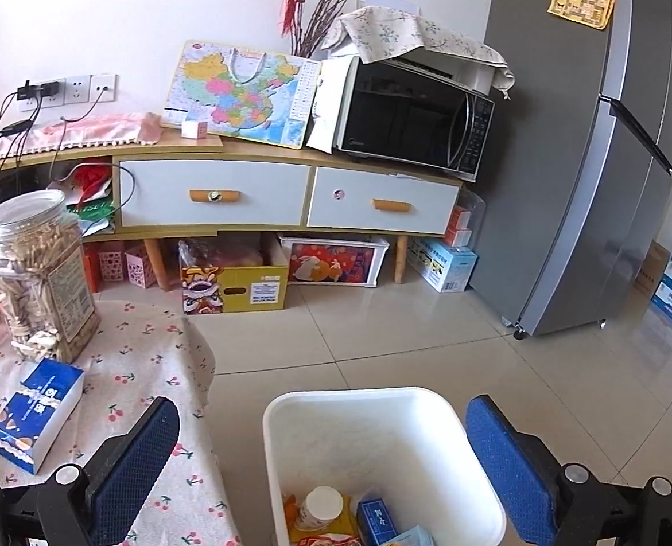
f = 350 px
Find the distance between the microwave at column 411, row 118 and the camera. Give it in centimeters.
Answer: Close to 85.3 centimeters.
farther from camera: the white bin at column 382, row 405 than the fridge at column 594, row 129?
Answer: no
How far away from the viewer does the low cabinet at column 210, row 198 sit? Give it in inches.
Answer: The camera is 32.0 inches from the low cabinet at column 210, row 198.
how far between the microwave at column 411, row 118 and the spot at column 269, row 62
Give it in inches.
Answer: It comes to 17.3 inches.
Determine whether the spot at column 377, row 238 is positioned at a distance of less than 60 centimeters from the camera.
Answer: no
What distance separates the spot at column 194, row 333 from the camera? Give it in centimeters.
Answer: About 42.7 centimeters.
